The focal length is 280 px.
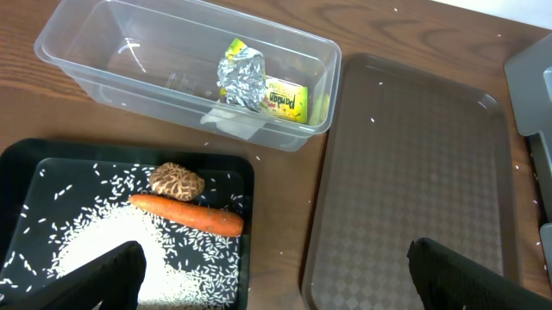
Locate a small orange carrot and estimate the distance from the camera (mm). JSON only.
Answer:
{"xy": [185, 216], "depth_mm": 326}

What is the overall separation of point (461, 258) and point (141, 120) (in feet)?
1.272

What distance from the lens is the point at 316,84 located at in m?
0.402

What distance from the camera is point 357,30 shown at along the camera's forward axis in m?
0.499

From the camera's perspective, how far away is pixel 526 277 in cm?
39.9

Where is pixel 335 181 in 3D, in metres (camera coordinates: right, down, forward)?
(0.081, 0.036, 0.393)

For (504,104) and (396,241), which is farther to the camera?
(504,104)

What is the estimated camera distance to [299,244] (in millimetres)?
359

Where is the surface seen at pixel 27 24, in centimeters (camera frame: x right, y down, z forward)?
(-35.6, -18.6, 39.4)

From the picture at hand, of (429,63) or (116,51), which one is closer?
(116,51)

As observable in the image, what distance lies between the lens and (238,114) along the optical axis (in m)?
0.305

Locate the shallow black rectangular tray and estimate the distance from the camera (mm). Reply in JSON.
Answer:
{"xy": [17, 173], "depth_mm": 314}

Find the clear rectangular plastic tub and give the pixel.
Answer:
(78, 60)

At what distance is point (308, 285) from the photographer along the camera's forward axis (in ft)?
1.123

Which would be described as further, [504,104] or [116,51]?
[504,104]

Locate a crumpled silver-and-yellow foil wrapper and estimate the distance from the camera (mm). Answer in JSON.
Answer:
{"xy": [246, 76], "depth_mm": 352}

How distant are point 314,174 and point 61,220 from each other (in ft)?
1.027

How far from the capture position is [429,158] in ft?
1.422

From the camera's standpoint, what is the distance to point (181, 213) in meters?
0.327

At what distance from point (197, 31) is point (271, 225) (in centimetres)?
27.7

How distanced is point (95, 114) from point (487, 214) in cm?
57.9
